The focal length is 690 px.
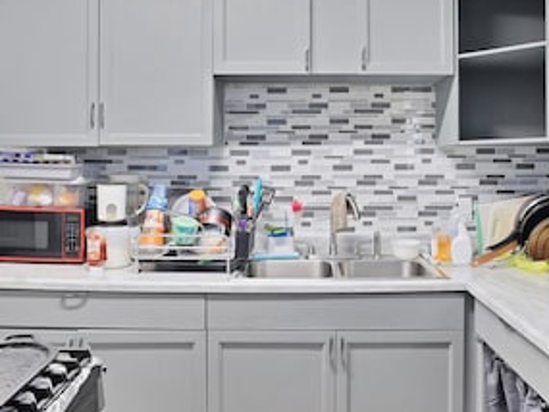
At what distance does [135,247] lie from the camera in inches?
116

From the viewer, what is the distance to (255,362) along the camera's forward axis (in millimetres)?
2687

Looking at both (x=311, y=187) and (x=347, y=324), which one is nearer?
(x=347, y=324)

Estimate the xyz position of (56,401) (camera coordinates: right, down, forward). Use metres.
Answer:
(-0.39, 0.35, 1.27)

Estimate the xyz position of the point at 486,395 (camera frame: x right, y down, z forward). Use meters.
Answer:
(0.76, 0.68, 2.46)

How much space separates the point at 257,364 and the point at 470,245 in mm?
1084

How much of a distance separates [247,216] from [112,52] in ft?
3.01

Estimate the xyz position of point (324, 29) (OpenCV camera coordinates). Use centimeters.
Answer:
(22, -77, 296)

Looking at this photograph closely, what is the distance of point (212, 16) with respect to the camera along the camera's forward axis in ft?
9.72

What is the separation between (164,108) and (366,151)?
0.99 meters

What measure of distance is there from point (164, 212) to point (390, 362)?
1.17 meters

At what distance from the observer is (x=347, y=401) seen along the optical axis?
2.67m

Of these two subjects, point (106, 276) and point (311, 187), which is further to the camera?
point (311, 187)

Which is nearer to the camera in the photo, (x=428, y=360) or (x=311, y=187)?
(x=428, y=360)

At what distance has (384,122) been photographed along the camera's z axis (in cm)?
329

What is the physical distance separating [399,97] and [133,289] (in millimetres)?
1549

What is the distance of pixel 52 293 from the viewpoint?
2710mm

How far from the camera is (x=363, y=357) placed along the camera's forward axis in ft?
8.72

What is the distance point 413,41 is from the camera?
2.95 metres

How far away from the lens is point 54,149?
326cm

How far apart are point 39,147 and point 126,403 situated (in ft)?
3.88
